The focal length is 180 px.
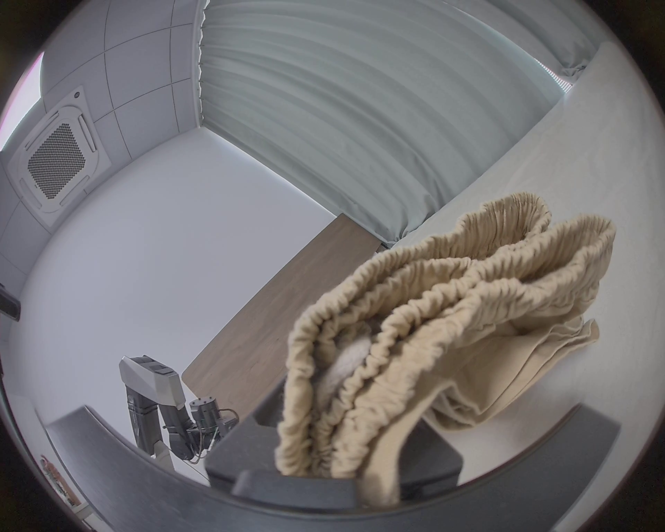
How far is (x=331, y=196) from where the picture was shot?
1.304 metres

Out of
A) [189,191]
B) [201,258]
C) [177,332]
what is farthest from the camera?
[189,191]

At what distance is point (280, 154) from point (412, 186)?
104.0cm

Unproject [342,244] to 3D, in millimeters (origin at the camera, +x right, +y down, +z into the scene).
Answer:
(78, -158, 1235)

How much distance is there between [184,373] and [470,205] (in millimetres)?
1495

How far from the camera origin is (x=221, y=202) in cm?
117.3

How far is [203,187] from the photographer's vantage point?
3.875 ft

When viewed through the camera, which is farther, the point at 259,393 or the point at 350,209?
the point at 350,209

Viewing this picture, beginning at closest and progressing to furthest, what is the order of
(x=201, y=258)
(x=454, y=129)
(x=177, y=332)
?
1. (x=454, y=129)
2. (x=177, y=332)
3. (x=201, y=258)

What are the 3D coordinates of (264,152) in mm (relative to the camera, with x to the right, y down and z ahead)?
(-574, -970, 1319)

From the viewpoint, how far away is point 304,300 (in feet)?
3.268

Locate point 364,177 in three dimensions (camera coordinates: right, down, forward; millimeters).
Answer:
(210, -571, 1072)

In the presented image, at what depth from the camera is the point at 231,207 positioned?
1.182 metres

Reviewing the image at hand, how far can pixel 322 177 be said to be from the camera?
1.233 meters

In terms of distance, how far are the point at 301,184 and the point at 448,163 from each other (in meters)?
1.053

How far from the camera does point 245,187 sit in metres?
1.291

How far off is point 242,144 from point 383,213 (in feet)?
4.742

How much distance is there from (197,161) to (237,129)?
1.551 ft

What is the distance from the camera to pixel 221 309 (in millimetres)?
887

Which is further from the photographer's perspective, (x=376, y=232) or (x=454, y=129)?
(x=376, y=232)

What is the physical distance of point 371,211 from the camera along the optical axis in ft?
3.981

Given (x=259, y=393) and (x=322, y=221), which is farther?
(x=322, y=221)

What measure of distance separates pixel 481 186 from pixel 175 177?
6.930 ft
